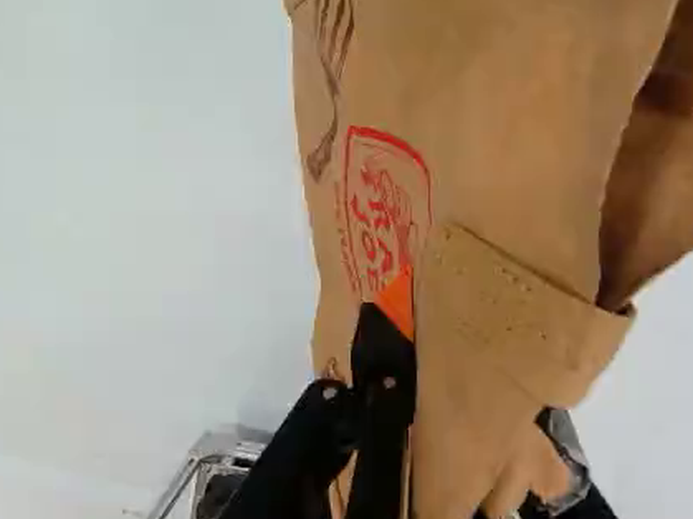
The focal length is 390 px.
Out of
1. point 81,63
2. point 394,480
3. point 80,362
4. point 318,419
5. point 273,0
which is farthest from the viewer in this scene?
point 80,362

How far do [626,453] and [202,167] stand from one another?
3.156 ft

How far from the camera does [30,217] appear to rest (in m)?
0.79

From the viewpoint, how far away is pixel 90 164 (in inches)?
29.65

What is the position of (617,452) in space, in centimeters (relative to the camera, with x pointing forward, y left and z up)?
(73.0, -53.1, -38.2)

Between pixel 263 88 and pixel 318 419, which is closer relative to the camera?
pixel 318 419

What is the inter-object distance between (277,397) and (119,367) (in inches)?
11.78

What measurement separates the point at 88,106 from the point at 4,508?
83.5 cm

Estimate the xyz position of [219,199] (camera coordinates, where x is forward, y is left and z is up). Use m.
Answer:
(0.733, 0.217, 0.108)

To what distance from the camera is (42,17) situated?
2.303 feet

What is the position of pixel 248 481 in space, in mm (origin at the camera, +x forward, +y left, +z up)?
(108, 23, -55)

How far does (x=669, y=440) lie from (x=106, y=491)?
111.5 cm

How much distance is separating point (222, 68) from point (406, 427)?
2.305 feet

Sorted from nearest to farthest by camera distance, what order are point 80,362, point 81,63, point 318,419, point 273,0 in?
point 318,419 → point 273,0 → point 81,63 → point 80,362

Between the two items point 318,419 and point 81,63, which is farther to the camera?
point 81,63

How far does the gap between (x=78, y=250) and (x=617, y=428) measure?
1058 millimetres

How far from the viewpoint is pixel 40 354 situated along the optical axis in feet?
2.81

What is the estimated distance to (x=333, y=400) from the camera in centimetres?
13.1

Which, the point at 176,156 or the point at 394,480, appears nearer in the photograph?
the point at 394,480

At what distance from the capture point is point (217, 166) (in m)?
0.72

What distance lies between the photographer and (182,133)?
2.344ft

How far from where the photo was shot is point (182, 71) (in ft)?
2.26

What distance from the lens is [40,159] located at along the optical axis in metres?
0.76
